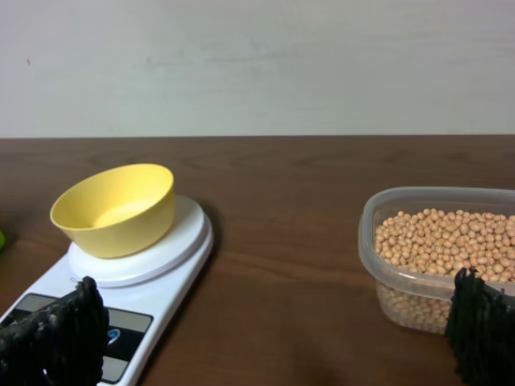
Given the pale yellow bowl at (115, 209) and the white scale at (162, 269), the closer one to the gripper is the white scale.
